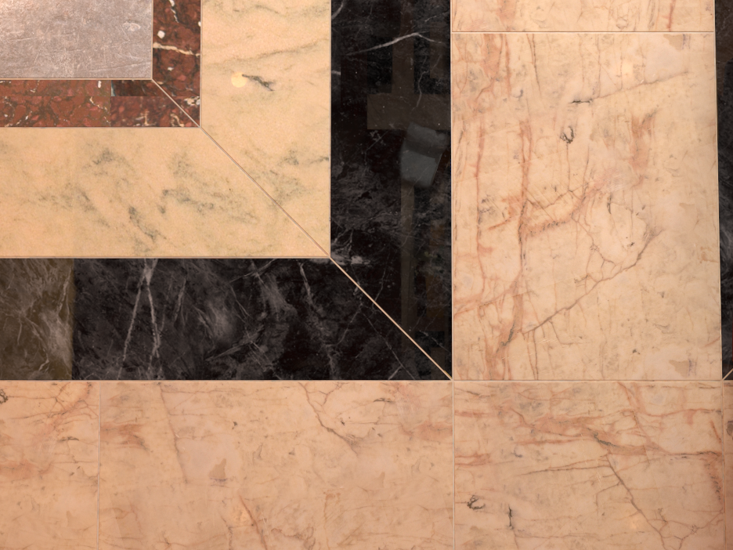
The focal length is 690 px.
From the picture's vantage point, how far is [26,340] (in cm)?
130

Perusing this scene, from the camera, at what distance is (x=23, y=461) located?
130cm

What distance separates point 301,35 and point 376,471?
0.83 metres

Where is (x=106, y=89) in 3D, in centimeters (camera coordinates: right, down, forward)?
(-49, -35, 130)

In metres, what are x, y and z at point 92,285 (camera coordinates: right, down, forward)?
(-0.51, 0.02, 1.30)

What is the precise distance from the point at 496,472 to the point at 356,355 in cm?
34

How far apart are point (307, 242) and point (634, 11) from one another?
0.76 meters

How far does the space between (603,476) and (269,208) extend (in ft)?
2.61

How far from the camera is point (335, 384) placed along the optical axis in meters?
1.30

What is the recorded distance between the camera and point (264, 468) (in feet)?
4.25

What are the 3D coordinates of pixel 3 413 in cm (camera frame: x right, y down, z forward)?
(-67, 26, 130)

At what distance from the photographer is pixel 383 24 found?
1304 mm

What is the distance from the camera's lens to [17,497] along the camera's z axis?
4.25 feet

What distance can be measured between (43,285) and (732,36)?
1.38m

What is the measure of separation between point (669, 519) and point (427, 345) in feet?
1.80

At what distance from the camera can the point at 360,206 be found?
4.27 ft

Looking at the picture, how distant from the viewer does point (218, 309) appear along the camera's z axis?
1.30 meters

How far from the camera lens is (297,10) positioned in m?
1.30
